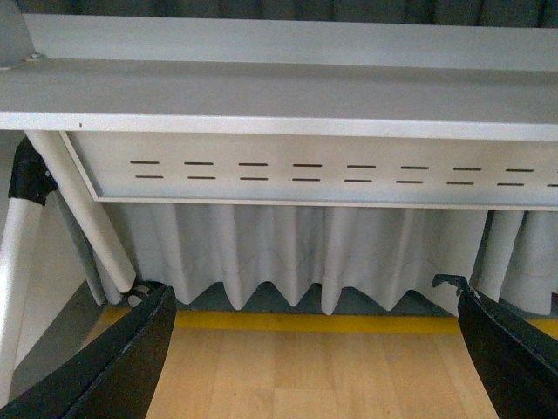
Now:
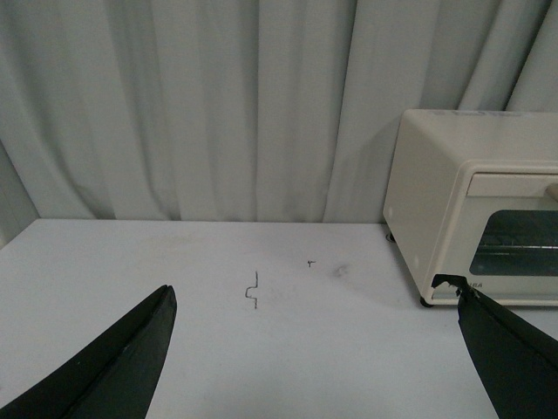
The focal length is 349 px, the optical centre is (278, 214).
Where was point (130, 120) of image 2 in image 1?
hidden
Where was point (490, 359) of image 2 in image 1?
on the gripper
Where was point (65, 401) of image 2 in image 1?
on the gripper
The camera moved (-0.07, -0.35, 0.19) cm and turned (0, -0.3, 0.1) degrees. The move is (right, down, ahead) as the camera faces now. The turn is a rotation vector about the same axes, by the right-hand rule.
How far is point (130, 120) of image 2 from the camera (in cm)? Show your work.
In image 1: hidden, so can't triangulate
Depth ≈ 48.7 cm
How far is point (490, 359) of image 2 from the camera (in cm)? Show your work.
In image 1: it moves with the camera, so can't triangulate
Depth ≈ 8.5 cm
